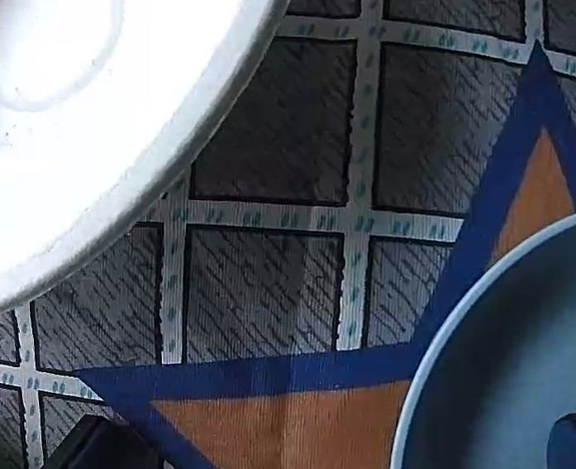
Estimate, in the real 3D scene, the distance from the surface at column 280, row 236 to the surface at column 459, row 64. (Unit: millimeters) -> 67
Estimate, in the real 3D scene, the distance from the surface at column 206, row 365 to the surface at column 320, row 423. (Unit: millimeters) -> 35
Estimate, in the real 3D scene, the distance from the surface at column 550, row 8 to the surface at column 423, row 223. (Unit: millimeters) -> 78
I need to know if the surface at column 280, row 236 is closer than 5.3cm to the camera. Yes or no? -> no
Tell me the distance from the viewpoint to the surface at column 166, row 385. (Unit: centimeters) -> 13.3
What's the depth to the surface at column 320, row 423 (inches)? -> 5.1
